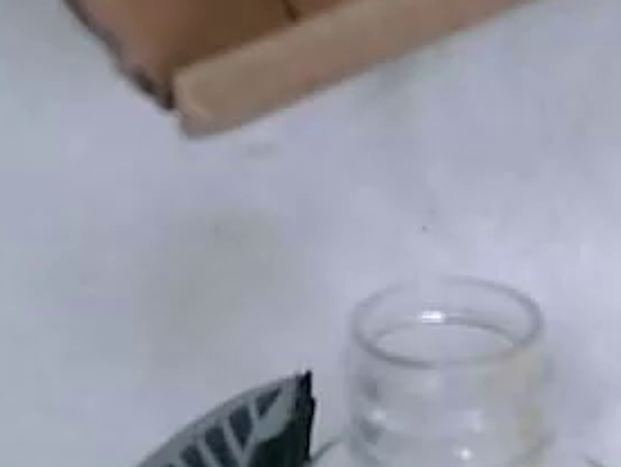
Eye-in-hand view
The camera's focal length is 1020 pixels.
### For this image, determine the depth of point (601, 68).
The depth is 12.6 cm.

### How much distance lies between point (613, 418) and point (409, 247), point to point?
~3.6 cm

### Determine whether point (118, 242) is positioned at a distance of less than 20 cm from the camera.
Yes.

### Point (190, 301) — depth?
14.1 cm or so.

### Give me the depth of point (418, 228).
About 13.4 cm.

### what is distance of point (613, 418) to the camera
13.2 cm from the camera.

